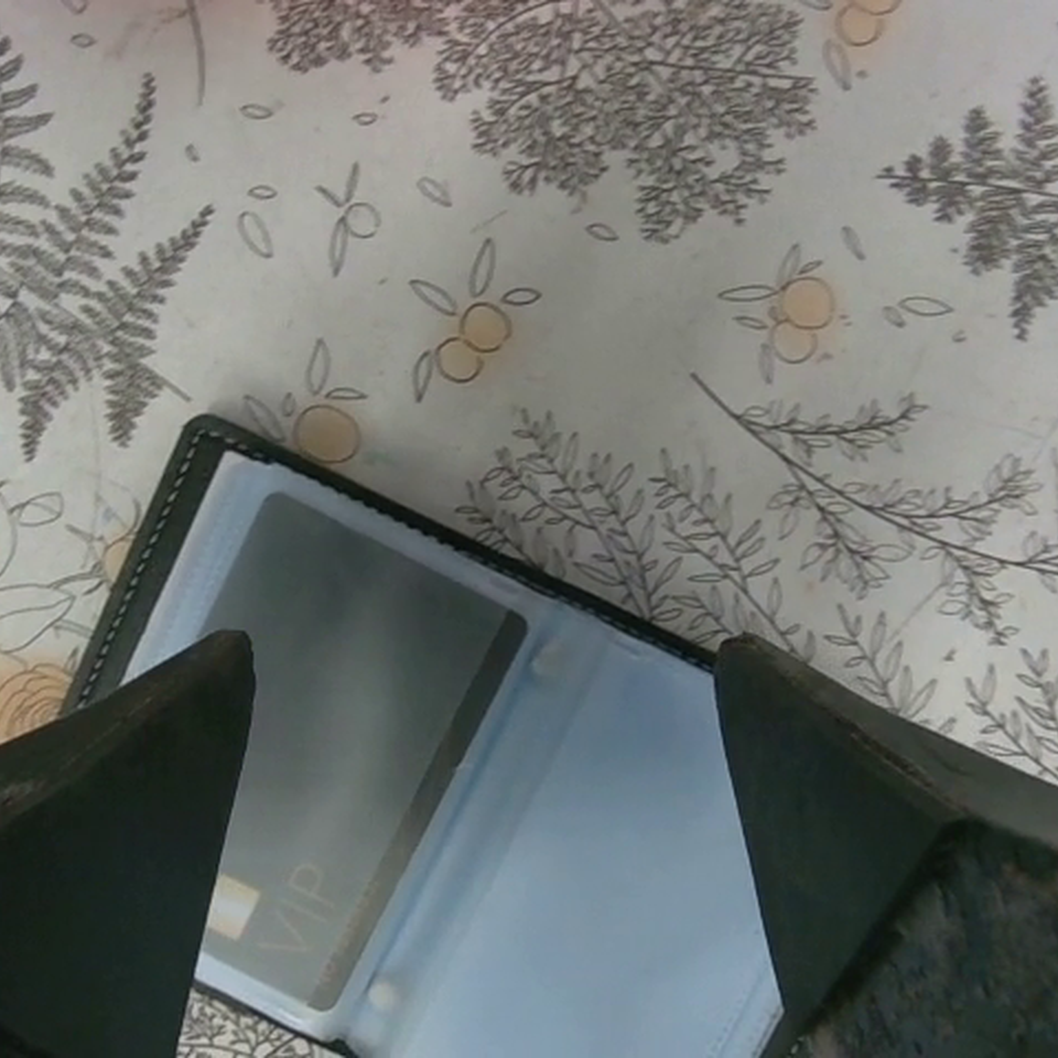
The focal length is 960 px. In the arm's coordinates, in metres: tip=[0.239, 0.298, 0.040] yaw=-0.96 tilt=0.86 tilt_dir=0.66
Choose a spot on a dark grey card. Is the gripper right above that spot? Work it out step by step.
Dark grey card: at (384, 644)
Where the gripper would land: (492, 638)
Gap right in the picture: about -0.019 m
Gap up in the picture: about -0.001 m
Picture right, in the arm's axes = (cos(yaw), sin(yaw)) = (cos(-0.96), sin(-0.96)) = (0.574, -0.819)
Picture up, in the arm's axes = (-sin(yaw), cos(yaw)) = (0.819, 0.574)
Move = gap right * picture right + gap up * picture up = -0.019 * (0.574, -0.819) + (-0.001) * (0.819, 0.574) = (-0.012, 0.015) m
Target = tip + move = (0.239, 0.298) + (-0.012, 0.015) = (0.227, 0.313) m
Distance to move = sqrt((-0.012)^2 + 0.015^2) = 0.019 m
Lined up (within 0.02 m)? 0.019 < 0.02, so yes
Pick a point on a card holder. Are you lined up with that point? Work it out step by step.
Card holder: at (488, 898)
Where the gripper would land: (492, 638)
Gap right in the picture: about -0.001 m
Gap up in the picture: about -0.048 m
Picture right, in the arm's axes = (cos(yaw), sin(yaw)) = (cos(-0.96), sin(-0.96)) = (0.574, -0.819)
Picture up, in the arm's axes = (-sin(yaw), cos(yaw)) = (0.819, 0.574)
Move = gap right * picture right + gap up * picture up = -0.001 * (0.574, -0.819) + (-0.048) * (0.819, 0.574) = (-0.040, -0.027) m
Target = tip + move = (0.239, 0.298) + (-0.040, -0.027) = (0.199, 0.271) m
Distance to move = sqrt((-0.040)^2 + (-0.027)^2) = 0.048 m
Lined up (within 0.02 m)? 0.048 >= 0.02, so no
